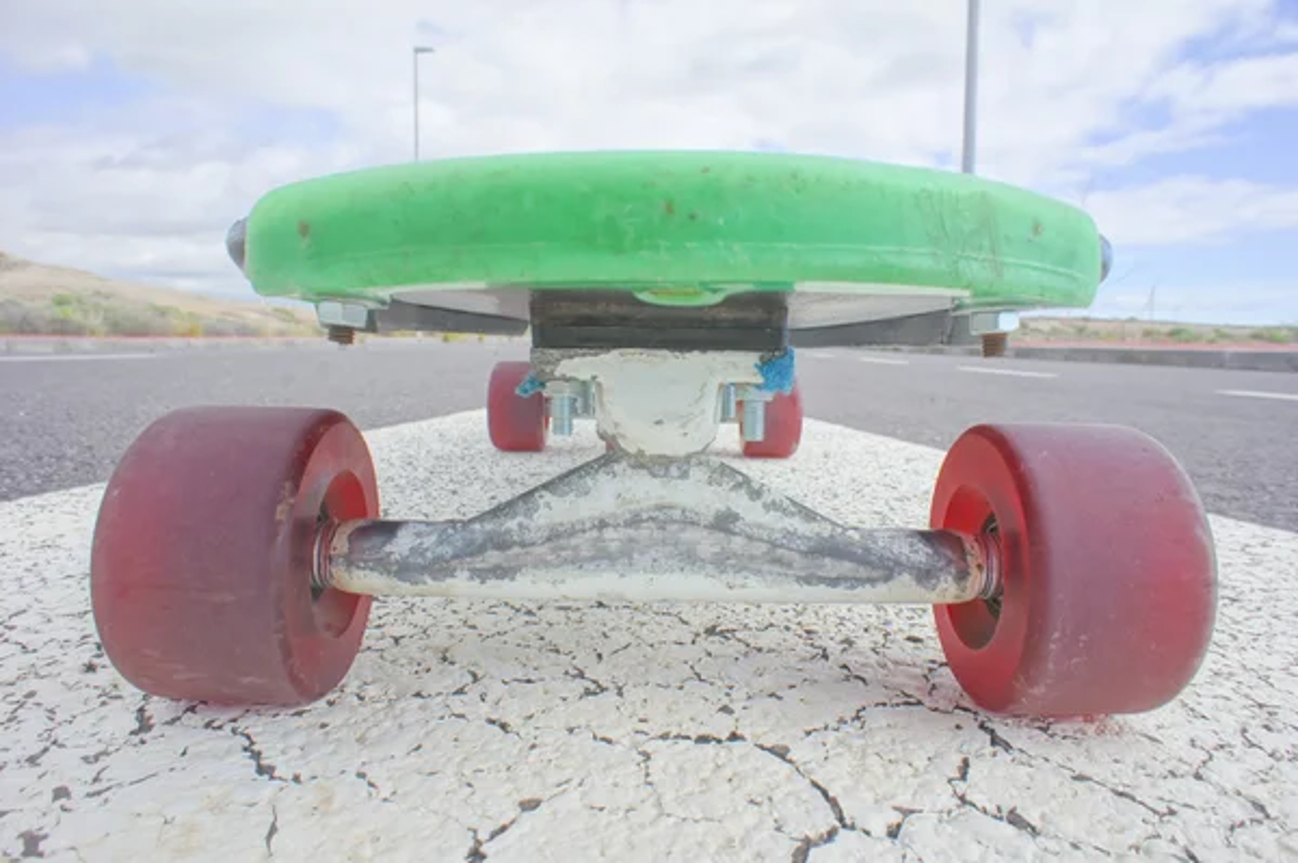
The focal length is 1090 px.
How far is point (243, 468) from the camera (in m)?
0.23
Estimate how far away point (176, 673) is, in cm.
22.5
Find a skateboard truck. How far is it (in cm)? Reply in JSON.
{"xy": [658, 543], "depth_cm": 23.9}
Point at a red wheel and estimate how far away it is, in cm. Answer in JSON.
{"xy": [230, 554], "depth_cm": 22.0}
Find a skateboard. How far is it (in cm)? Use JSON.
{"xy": [654, 386], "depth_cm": 23.8}
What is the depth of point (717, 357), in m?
0.24
